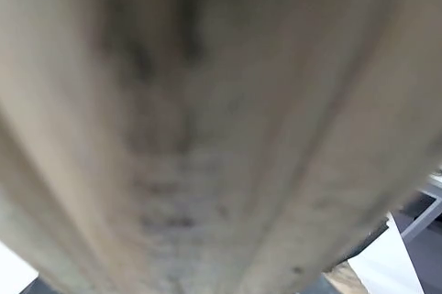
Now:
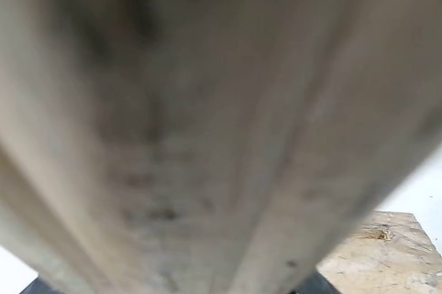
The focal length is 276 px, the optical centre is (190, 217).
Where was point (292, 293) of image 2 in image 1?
on the gripper
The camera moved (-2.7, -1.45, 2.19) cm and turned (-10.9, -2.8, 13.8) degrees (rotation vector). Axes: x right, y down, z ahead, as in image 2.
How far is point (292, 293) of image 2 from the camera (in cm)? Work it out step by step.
Match in image 1: it moves with the camera, so can't triangulate
Depth ≈ 6.4 cm
